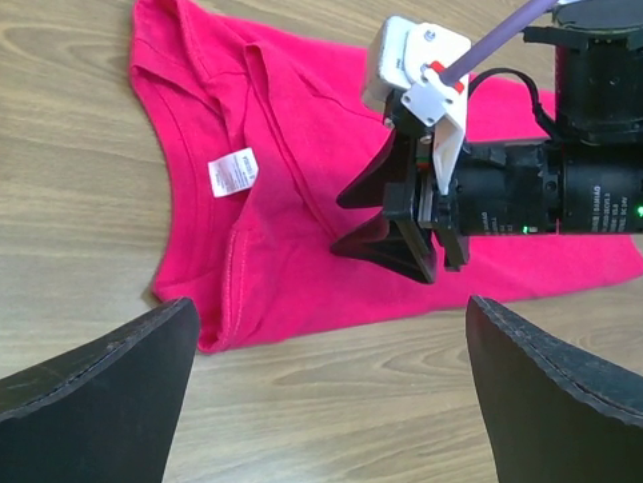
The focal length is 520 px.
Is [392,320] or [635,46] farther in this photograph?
[392,320]

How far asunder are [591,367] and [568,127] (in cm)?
20.1

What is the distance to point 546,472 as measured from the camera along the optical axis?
0.298ft

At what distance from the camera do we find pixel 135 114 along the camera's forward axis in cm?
34.7

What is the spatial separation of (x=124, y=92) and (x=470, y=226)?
236 mm

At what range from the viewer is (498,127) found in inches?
23.07

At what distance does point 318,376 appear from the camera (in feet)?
1.24

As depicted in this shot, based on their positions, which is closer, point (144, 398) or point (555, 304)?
point (144, 398)

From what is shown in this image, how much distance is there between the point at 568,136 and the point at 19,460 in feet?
0.88

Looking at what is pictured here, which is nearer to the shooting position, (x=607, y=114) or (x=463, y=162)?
(x=607, y=114)

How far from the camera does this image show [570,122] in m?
0.25

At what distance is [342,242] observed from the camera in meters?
0.37

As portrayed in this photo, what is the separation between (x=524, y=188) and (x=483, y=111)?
0.33m

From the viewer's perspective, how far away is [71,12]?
339 millimetres

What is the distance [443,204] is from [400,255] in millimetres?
74

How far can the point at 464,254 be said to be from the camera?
32.0cm

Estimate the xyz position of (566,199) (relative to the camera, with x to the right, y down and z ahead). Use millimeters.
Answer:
(131, -22, 271)

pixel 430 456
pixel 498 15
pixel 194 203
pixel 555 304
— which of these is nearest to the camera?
pixel 194 203

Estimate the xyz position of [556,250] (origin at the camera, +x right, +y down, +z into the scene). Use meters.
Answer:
(0.275, 0.010, 0.593)

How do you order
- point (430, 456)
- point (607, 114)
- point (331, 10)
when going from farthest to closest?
point (331, 10) > point (430, 456) > point (607, 114)

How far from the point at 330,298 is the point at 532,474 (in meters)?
0.29

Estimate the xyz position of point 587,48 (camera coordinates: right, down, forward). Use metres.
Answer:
(0.119, -0.087, 0.227)

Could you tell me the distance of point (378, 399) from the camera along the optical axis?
40.1 centimetres
